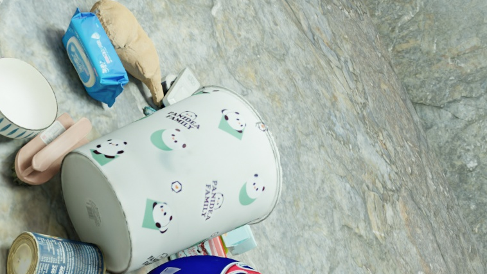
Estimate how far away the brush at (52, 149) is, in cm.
85.1
